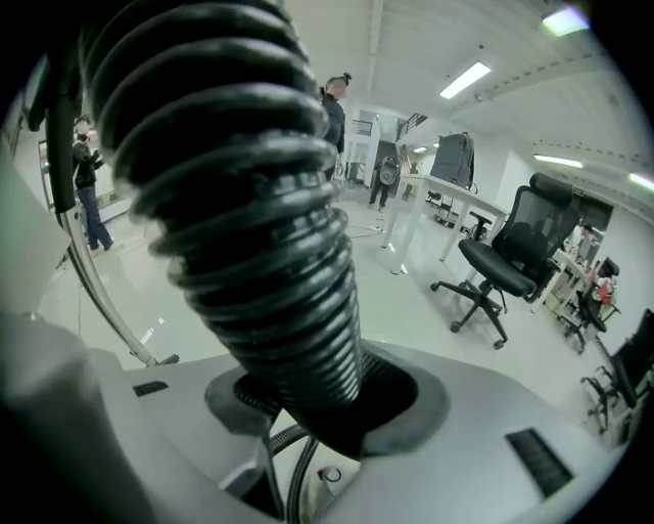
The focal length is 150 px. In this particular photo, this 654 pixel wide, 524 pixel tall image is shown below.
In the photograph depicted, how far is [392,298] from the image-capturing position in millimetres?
966

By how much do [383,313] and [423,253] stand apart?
1222 millimetres

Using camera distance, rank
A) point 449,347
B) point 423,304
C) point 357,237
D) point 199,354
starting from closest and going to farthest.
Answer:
1. point 199,354
2. point 449,347
3. point 423,304
4. point 357,237

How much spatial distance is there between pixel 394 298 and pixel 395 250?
2.660 ft

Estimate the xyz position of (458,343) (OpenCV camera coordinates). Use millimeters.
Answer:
(776, 448, 680)

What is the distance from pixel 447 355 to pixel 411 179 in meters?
1.212

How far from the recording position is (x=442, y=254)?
1.539 m

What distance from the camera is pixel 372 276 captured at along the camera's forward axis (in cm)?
114.2

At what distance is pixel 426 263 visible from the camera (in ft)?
4.741

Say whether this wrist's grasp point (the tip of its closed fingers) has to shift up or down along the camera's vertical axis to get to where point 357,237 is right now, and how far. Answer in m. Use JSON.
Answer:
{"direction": "up", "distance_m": 0.383}

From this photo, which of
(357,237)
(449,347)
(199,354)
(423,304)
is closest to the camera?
(199,354)

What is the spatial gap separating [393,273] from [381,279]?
0.174m

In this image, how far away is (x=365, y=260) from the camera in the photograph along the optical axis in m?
1.339

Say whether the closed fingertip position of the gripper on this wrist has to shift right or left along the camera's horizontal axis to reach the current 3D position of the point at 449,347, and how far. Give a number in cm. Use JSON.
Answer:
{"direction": "right", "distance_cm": 69.3}

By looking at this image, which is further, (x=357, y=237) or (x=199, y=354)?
(x=357, y=237)

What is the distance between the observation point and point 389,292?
3.326 ft

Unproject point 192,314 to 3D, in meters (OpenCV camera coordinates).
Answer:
(-0.703, 0.255, 0.651)

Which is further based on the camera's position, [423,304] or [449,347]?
[423,304]

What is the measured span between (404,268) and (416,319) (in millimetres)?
586

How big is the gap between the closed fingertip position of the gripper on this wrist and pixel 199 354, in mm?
747

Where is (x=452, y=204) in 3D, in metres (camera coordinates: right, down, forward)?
(3.334, -1.639, 3.226)

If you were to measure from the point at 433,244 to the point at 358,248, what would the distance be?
135.5cm

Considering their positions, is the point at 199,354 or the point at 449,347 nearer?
the point at 199,354

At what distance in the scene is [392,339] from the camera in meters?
0.710

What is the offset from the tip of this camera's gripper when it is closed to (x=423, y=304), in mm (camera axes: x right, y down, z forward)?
(680, 207, 834)

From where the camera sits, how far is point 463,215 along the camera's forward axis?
1236 millimetres

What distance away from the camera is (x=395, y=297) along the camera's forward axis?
97.9 centimetres
